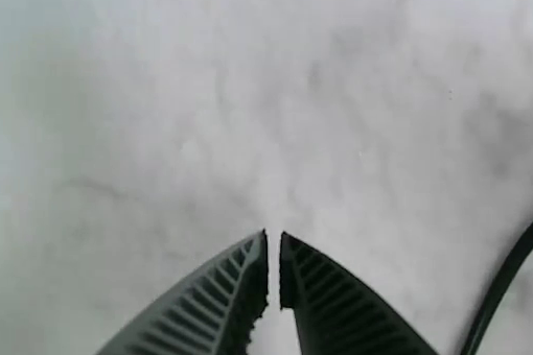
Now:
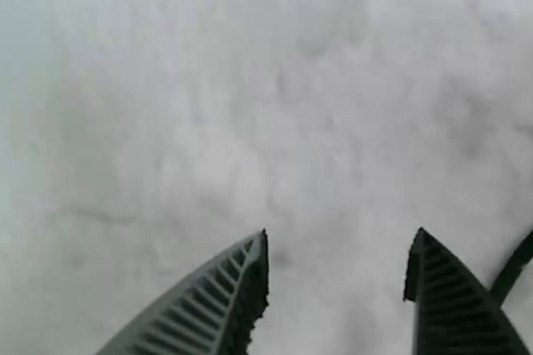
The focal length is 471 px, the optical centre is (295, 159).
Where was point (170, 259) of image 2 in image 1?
[179, 243]
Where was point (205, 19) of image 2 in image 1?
[238, 1]
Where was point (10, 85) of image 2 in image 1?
[26, 47]
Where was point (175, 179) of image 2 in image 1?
[191, 161]
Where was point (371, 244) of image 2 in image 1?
[388, 247]
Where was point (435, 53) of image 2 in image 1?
[472, 61]
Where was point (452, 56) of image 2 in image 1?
[488, 66]
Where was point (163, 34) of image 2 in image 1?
[193, 12]
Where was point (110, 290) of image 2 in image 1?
[112, 269]
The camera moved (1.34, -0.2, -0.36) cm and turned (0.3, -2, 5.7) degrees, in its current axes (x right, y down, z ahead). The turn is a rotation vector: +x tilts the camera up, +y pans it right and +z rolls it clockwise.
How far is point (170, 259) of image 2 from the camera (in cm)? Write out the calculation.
In image 1: (179, 243)
Lens distortion: small
With the camera's turn undone = (179, 243) rotated by (-0.3, 2, -5.7) degrees = (205, 255)
Disparity in x = 205 - 170 = 35 px
Pixels from centre = 205 - 295 = -90 px
Depth = (focal length * move right - pixels from centre * move ahead) / disparity = (471 * 1.34 - (-90) * (-0.36)) / 35 = (631.14 - 32.4) / 35 = 598.74 / 35 = 17.1 cm
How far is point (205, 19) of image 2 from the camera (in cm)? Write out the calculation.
In image 1: (238, 1)
Lens distortion: small
With the camera's turn undone = (238, 1) rotated by (-0.3, 2, -5.7) degrees = (240, 10)
Disparity in x = 240 - 205 = 35 px
Pixels from centre = 240 - 295 = -55 px
Depth = (focal length * move right - pixels from centre * move ahead) / disparity = (471 * 1.34 - (-55) * (-0.36)) / 35 = (631.14 - 19.8) / 35 = 611.34 / 35 = 17.5 cm
